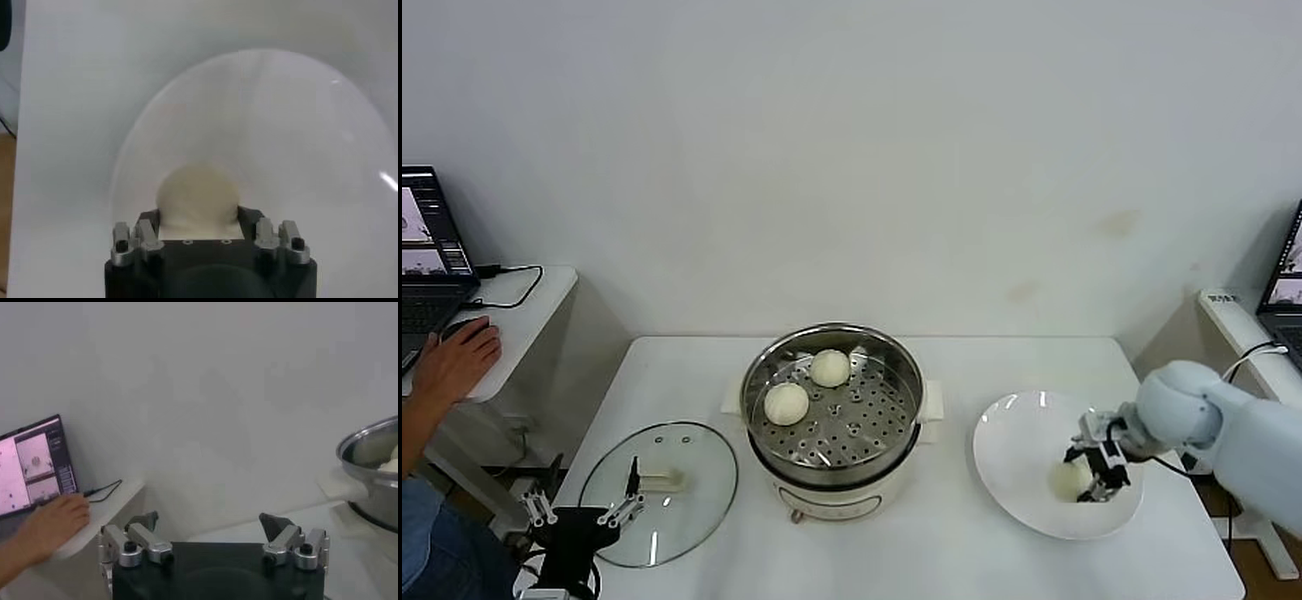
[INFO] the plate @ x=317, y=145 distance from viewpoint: 30 centimetres
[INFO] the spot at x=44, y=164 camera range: 25 centimetres
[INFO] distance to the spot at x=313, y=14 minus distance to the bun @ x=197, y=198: 8 centimetres
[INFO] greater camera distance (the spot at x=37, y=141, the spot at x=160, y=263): the spot at x=37, y=141
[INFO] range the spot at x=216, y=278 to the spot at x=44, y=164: 20 centimetres
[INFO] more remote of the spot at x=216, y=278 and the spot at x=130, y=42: the spot at x=130, y=42
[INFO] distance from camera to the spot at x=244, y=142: 29 centimetres
